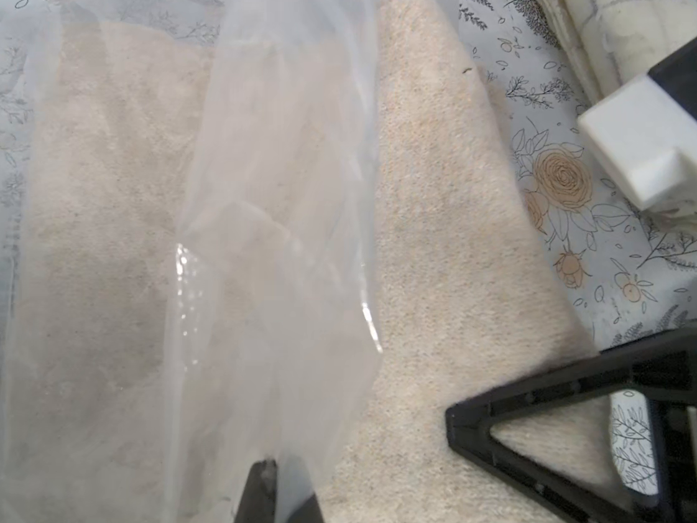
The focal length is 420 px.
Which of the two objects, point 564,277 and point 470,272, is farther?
point 564,277

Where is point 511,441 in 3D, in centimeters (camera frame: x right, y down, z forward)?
(5.4, 5.8, 16.4)

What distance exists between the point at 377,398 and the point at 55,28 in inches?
9.77

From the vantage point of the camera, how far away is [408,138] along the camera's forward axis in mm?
194

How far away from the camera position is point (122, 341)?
178 millimetres

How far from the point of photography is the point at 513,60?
0.987ft

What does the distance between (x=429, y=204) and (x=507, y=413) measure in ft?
0.258

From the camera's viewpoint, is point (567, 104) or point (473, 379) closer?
point (473, 379)

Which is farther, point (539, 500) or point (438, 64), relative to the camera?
point (438, 64)

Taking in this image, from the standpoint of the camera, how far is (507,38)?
1.003 feet

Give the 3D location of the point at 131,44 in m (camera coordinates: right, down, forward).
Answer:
(-0.123, -0.115, 0.214)

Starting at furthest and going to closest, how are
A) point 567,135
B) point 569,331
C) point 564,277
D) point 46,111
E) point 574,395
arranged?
point 567,135 → point 564,277 → point 46,111 → point 569,331 → point 574,395

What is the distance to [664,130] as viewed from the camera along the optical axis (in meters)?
0.138

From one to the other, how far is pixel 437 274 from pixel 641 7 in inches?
8.79

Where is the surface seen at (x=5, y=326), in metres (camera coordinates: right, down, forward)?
(-0.154, 0.028, 0.166)

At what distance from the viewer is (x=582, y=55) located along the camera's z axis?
29.7 cm

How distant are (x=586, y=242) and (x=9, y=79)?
13.27 inches

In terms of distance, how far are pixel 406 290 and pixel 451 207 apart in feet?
0.122

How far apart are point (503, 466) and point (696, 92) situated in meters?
0.122

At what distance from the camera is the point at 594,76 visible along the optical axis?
0.967 ft

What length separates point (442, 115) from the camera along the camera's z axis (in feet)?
0.636

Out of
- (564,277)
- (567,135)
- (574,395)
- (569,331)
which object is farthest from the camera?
(567,135)

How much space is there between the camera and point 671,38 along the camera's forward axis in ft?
0.917
